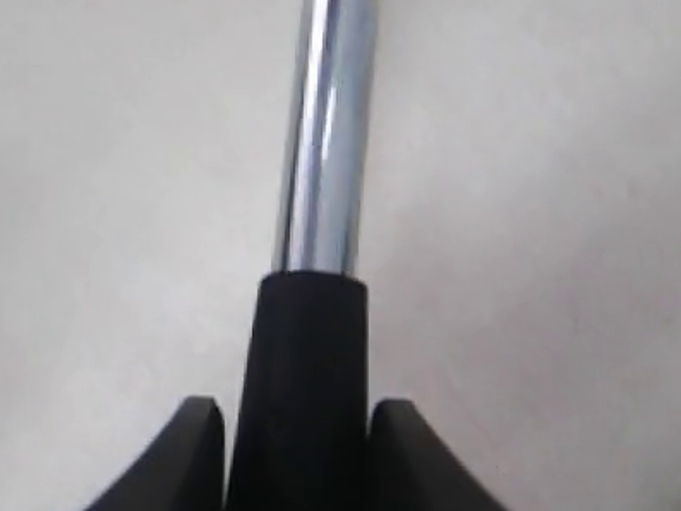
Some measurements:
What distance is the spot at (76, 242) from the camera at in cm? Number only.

18.8

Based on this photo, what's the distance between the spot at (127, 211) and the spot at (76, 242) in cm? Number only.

1.4

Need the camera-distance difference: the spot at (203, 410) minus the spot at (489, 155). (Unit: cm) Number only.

-6.7

